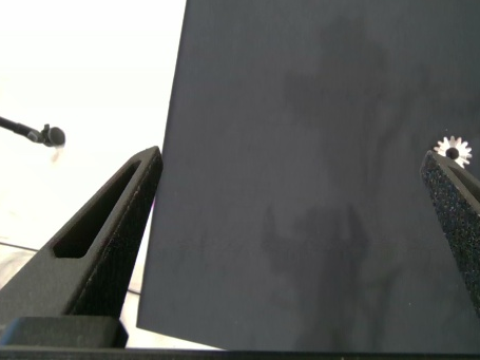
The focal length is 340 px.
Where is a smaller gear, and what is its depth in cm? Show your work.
Location: (452, 148)
Endpoints: (441, 141), (471, 157)
Span in pixels = √((471 - 441)² + (157 - 141)²) = 34 px
Physical span ≈ 3.8 cm
Depth = focal length · physical span / span in pixels = 340 · 3.8 / 34 = 38.0 cm
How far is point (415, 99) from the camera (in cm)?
43.8
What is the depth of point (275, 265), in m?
0.455
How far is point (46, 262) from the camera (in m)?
0.074
